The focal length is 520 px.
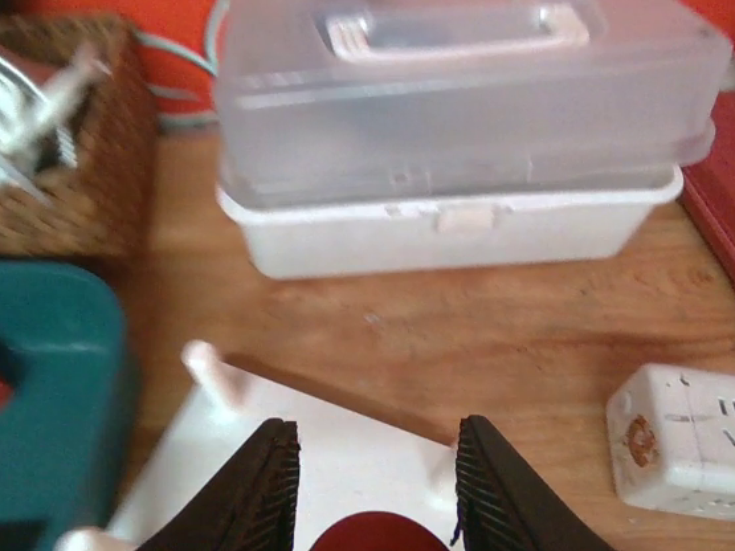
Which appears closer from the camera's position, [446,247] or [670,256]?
[446,247]

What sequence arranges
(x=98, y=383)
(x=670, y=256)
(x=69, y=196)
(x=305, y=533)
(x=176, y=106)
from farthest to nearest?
(x=176, y=106) → (x=670, y=256) → (x=98, y=383) → (x=69, y=196) → (x=305, y=533)

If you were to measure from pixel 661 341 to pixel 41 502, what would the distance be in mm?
354

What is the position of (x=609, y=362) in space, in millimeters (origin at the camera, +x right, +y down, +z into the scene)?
(145, 52, 306)

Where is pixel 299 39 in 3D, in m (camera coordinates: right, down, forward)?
(-0.034, -0.118, 0.254)

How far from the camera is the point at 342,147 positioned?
25.1 cm

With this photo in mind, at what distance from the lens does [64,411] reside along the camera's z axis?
27.8cm

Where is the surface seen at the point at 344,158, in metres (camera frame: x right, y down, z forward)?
(-0.011, -0.058, 0.256)

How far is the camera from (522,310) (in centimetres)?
32.6

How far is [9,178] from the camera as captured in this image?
0.26 meters

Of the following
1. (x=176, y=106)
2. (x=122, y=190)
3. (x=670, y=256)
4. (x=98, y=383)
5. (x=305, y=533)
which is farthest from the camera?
(x=176, y=106)

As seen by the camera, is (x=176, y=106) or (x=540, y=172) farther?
(x=176, y=106)

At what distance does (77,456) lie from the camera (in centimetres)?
26.5

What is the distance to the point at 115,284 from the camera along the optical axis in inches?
13.04

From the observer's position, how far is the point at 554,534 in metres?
0.06

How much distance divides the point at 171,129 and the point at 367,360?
10.59 inches

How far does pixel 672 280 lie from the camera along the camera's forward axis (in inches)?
13.46

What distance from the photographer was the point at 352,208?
276 mm

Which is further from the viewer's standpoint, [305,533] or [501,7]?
[501,7]

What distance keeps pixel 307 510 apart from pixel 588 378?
0.574 ft

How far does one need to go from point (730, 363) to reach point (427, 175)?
0.723ft

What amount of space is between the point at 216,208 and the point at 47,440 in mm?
178

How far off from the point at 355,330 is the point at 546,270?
0.14 m
